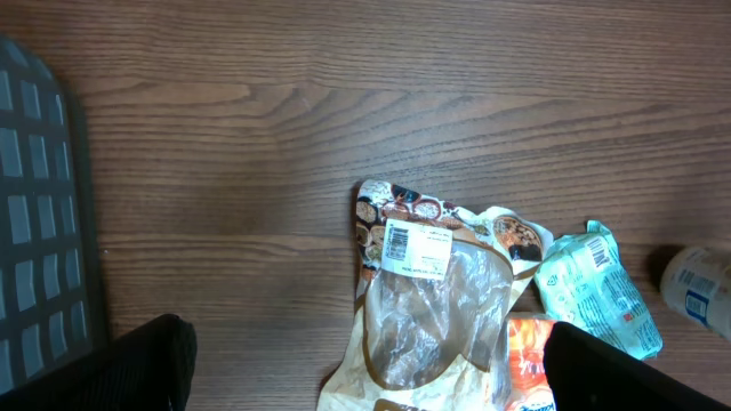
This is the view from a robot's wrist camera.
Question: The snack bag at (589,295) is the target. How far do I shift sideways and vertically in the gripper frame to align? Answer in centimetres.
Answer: 18.9 to the right, 13.3 down

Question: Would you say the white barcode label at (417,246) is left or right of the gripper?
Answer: right

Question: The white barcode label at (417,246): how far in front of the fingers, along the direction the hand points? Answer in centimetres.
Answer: 15.9

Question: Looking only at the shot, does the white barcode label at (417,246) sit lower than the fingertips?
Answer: no

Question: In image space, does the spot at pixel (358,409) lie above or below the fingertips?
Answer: below

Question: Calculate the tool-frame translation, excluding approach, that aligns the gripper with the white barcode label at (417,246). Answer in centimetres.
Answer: 3.7 to the right, 7.2 down

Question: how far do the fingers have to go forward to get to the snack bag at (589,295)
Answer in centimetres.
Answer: 17.7

